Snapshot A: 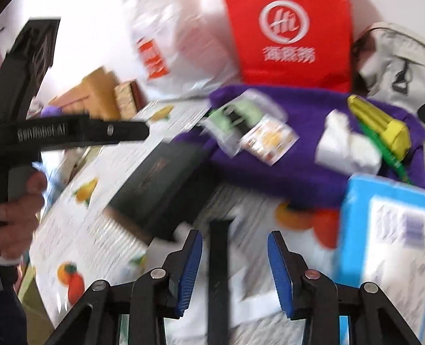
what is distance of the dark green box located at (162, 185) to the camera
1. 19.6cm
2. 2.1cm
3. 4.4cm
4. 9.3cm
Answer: 1
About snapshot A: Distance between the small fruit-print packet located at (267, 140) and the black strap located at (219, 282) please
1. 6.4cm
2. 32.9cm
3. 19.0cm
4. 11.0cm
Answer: 3
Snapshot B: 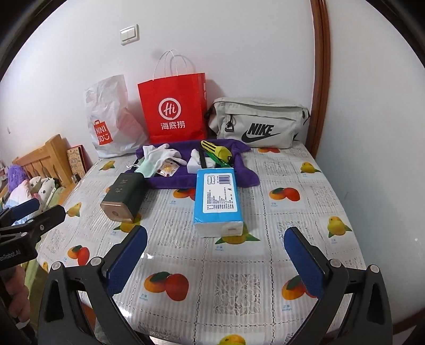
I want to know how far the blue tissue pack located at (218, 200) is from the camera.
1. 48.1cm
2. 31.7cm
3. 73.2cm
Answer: 2
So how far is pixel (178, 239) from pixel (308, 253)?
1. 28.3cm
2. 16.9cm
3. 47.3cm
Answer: 1
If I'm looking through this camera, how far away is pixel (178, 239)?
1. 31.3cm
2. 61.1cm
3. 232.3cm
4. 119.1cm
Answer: 1
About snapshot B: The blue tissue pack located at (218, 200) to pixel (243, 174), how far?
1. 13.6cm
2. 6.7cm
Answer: 1
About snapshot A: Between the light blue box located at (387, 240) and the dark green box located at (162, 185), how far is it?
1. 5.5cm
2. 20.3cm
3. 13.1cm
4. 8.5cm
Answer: 2
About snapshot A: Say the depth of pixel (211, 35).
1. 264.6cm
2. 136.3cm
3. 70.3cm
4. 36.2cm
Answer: 4
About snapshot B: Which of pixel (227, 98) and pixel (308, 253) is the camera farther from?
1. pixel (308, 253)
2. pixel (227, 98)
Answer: 2
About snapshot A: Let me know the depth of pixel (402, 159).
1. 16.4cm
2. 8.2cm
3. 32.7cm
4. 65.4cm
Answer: 1
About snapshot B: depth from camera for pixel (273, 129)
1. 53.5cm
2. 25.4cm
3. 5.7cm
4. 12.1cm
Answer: 1
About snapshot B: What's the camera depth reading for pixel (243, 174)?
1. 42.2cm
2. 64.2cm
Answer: 1
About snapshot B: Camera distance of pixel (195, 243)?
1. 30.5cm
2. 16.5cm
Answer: 1
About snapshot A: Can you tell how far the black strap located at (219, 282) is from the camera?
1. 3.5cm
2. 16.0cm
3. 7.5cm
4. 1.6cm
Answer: 2
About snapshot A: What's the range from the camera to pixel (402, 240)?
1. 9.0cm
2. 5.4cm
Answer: 1
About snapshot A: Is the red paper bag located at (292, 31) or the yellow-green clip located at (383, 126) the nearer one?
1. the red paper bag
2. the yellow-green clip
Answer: 2
